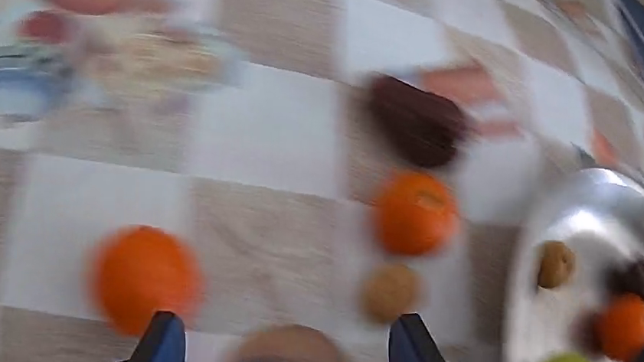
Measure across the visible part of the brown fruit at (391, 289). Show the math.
Real size ≈ 2.6 cm
Edges: (360, 307), (418, 275)
Apparent size = sqrt((418 - 360)^2 + (307 - 275)^2) = 66 px
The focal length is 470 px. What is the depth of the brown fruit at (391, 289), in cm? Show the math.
Depth = focal length * real size / apparent size = 470 * 2.6 / 66 = 18.5 cm
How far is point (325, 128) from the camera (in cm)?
21.1
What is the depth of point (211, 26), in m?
0.212
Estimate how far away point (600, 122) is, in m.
0.284
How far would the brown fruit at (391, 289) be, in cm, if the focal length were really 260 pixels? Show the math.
Depth = focal length * real size / apparent size = 260 * 2.6 / 66 = 10.2 cm
